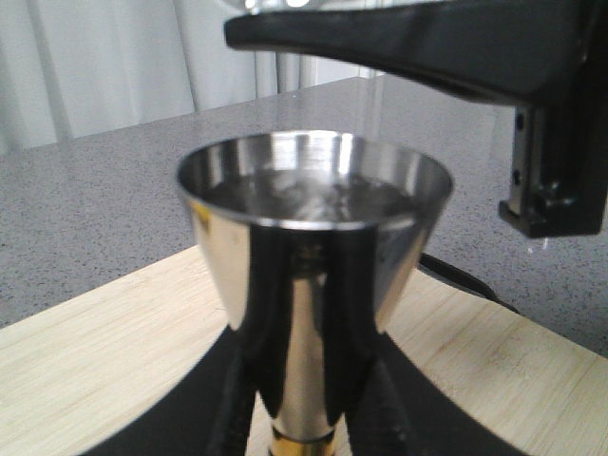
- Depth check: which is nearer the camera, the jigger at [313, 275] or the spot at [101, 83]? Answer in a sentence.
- Of the two, the jigger at [313, 275] and the spot at [101, 83], the one nearest the camera is the jigger at [313, 275].
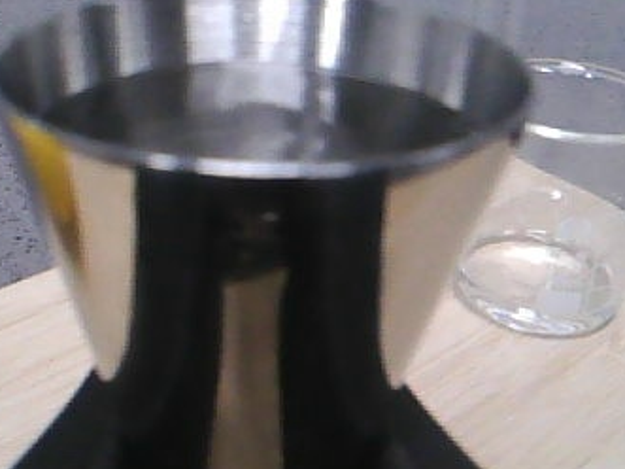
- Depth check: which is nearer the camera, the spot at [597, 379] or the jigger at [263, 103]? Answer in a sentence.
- Of the two, the spot at [597, 379] and the jigger at [263, 103], the one nearest the camera is the jigger at [263, 103].
